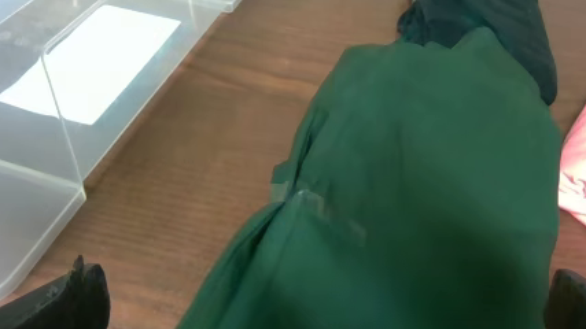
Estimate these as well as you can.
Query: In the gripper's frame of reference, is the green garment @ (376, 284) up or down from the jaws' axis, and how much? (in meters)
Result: 0.065 metres down.
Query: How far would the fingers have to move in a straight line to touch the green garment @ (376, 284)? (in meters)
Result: 0.103 metres.
